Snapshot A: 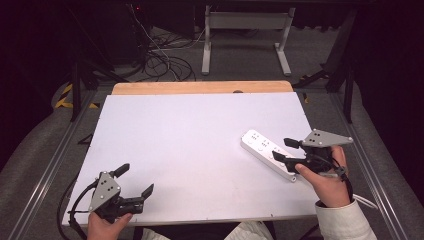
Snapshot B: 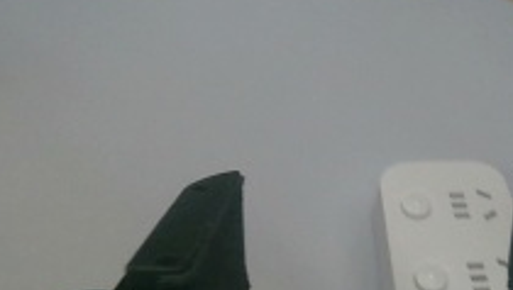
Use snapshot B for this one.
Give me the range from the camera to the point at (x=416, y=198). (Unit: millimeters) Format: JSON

{"value_mm": 255}

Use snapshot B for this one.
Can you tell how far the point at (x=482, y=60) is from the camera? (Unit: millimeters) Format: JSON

{"value_mm": 388}

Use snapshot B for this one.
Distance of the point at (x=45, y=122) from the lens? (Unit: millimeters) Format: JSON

{"value_mm": 359}

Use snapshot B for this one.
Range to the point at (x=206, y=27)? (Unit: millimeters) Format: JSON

{"value_mm": 430}

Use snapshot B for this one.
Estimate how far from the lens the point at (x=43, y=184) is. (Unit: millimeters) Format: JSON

{"value_mm": 321}

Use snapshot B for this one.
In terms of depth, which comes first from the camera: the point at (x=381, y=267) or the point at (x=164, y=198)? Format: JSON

{"value": "point at (x=381, y=267)"}

